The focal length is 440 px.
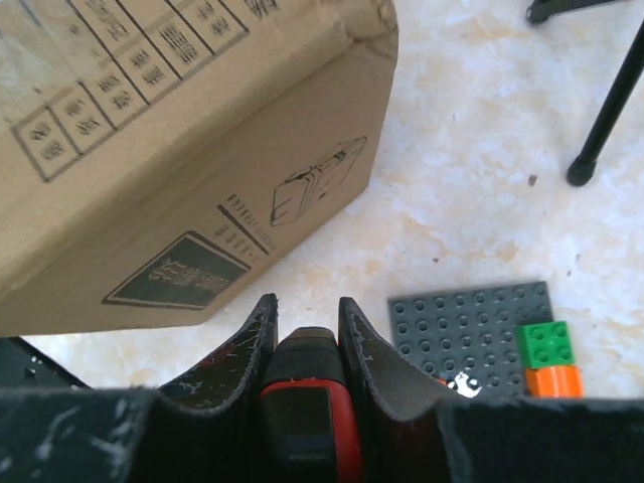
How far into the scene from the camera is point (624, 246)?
1.165 feet

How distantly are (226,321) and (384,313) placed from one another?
13.1 centimetres

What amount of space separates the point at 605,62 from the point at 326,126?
33.9cm

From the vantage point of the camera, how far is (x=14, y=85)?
141 millimetres

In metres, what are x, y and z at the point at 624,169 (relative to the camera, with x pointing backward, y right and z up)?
(-0.367, 0.259, 0.062)

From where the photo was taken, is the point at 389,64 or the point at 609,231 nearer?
the point at 389,64

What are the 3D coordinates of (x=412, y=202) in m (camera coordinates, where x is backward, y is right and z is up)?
(-0.373, 0.077, 0.033)

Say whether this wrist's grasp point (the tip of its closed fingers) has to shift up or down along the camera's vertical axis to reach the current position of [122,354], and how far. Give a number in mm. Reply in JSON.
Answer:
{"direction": "down", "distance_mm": 73}

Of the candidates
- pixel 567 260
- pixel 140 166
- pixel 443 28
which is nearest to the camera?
pixel 140 166

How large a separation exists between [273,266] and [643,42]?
0.30m

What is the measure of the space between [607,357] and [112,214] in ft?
1.22

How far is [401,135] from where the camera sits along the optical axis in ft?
1.26

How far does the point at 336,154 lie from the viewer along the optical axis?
9.19 inches

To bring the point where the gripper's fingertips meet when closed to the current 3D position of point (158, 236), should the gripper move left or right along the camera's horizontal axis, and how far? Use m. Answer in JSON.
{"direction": "left", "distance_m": 0.061}

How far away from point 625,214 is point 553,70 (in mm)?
142

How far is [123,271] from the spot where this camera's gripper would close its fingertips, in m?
0.08

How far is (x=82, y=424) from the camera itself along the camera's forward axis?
0.03 m

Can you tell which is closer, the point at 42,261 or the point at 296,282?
the point at 42,261

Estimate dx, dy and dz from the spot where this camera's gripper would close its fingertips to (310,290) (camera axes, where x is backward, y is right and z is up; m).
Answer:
(-0.215, -0.007, -0.019)

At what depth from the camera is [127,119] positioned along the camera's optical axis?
133mm

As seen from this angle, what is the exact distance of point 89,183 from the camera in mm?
129

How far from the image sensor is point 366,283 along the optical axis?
36.2 cm

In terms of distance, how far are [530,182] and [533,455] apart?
38.2 cm

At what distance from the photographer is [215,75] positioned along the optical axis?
5.29 inches

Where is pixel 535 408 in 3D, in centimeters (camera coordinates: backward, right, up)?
(-3.4, 1.7, -1.3)

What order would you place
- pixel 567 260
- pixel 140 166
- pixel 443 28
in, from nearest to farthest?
pixel 140 166, pixel 567 260, pixel 443 28

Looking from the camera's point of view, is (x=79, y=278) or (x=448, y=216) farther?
(x=448, y=216)
